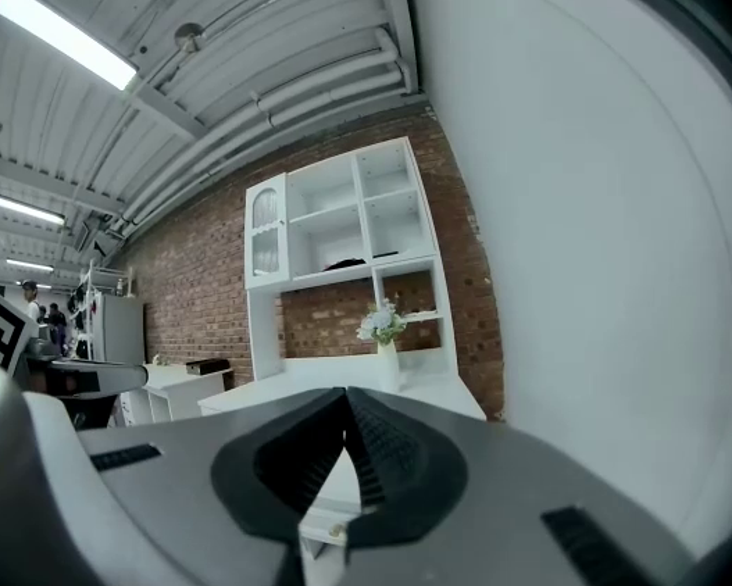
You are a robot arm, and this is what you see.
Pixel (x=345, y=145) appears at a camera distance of 1.320 metres.
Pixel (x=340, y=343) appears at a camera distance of 1.204 metres.
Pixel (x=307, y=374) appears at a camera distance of 1.084 metres.
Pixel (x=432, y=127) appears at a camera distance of 1.193 metres.
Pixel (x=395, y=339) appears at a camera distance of 1.136 metres.
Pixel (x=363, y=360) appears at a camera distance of 1.084 metres.
